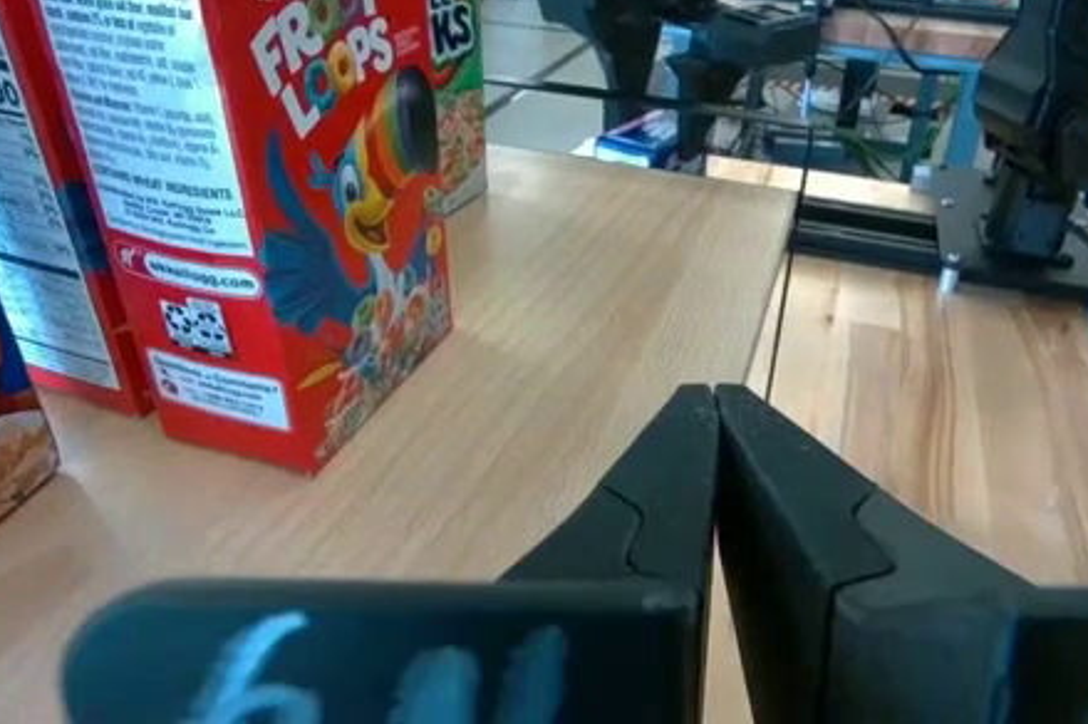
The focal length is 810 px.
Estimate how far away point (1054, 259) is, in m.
0.60
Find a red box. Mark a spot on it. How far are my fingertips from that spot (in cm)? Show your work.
Where the fingertips would meet: at (722, 425), depth ≈ 11.0 cm
Red box: at (231, 3), depth ≈ 13.9 cm
Ahead = object depth - fingertip depth = 13.9 - 11.0 = 2.9 cm
Right of the fingertips ≈ -8.3 cm
Down from the fingertips ≈ -6.8 cm
Straight-line distance = sqrt(ahead^2 + right^2 + down^2) = sqrt(2.9^2 + (-8.3)^2 + (-6.8)^2) = 11.1 cm
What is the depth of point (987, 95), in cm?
56.3
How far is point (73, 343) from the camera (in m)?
0.20
